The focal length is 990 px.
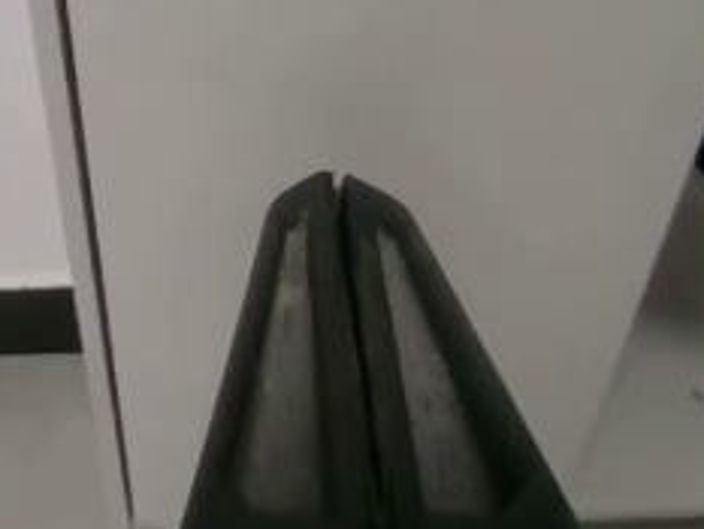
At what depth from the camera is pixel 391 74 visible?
15.23 inches

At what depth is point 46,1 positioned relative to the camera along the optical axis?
336 mm

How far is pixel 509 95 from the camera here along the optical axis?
1.321 ft

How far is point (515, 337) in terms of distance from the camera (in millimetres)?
504

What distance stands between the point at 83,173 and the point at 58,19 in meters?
0.07

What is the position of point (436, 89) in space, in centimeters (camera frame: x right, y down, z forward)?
(3.2, -7.0, 39.5)

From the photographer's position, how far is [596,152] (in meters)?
0.43

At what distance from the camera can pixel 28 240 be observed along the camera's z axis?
2.625 feet

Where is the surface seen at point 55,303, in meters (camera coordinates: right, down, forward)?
(-0.258, 0.034, 0.830)

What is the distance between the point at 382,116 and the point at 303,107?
0.03m

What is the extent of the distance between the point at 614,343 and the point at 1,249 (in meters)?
0.52

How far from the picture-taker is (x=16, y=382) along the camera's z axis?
2.769 feet

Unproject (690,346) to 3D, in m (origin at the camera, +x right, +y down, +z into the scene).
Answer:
(0.243, 0.059, 0.744)

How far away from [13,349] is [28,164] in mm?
200

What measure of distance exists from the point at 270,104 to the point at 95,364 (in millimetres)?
163

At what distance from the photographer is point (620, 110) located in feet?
1.36

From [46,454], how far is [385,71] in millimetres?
545

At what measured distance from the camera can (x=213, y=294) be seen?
452mm
